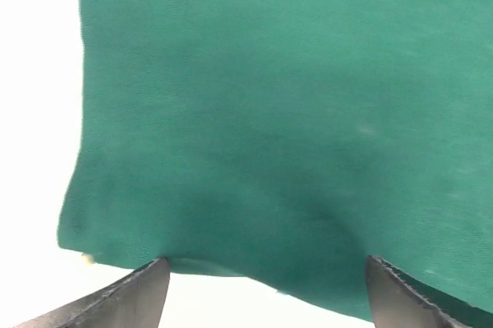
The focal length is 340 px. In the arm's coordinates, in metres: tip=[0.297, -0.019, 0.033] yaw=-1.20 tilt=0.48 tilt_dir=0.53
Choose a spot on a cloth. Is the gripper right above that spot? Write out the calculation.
Cloth: pixel (275, 137)
Spot straight below the gripper: (271, 243)
Gap right in the picture ≈ 0.002 m
Gap up in the picture ≈ 0.051 m
Picture right, in the arm's axes = (cos(yaw), sin(yaw)) = (cos(-1.20), sin(-1.20)) = (0.362, -0.932)
Picture up, in the arm's axes = (-sin(yaw), cos(yaw)) = (0.932, 0.362)
Move = gap right * picture right + gap up * picture up = 0.002 * (0.362, -0.932) + 0.051 * (0.932, 0.362) = (0.048, 0.017) m
New position = tip + move = (0.297, -0.019) + (0.048, 0.017) = (0.345, -0.002) m
Length of the move = sqrt(0.048^2 + 0.017^2) = 0.051 m
Lined up (within 0.02 m)? 0.051 >= 0.02, so no
